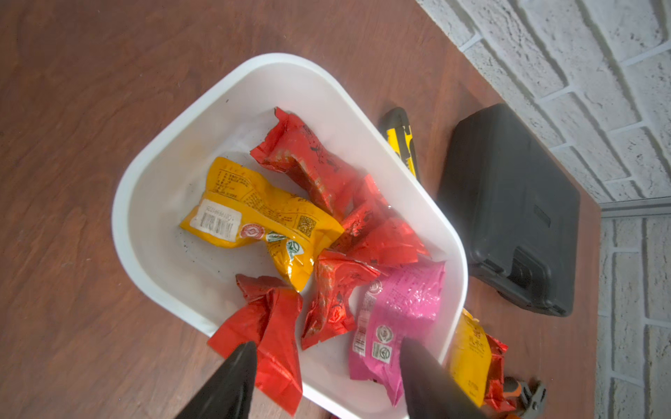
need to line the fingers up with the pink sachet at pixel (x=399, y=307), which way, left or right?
right
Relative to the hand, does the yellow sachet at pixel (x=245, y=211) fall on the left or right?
left
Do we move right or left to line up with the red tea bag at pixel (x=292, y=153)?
left
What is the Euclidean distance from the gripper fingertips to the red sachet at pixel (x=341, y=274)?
~8 centimetres
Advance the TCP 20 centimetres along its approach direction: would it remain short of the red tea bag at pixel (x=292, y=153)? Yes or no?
no
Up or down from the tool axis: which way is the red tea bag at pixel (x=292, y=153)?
up
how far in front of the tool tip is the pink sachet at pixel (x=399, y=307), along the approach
~9 centimetres
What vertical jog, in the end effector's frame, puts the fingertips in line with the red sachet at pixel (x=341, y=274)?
down by 3 centimetres
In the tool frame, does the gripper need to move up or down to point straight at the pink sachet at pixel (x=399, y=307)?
down
